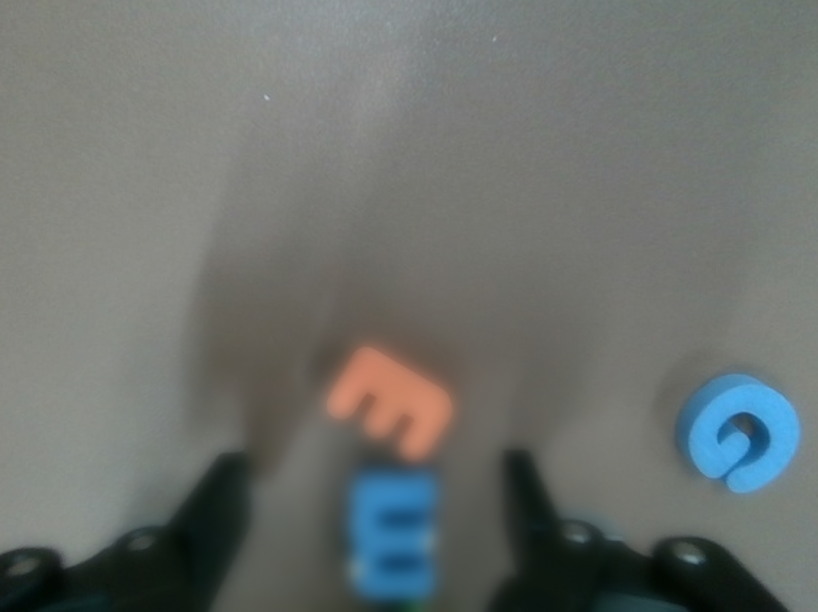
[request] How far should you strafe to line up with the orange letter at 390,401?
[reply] 0.5 cm to the right
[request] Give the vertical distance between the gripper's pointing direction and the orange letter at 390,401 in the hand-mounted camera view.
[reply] 2.5 cm up
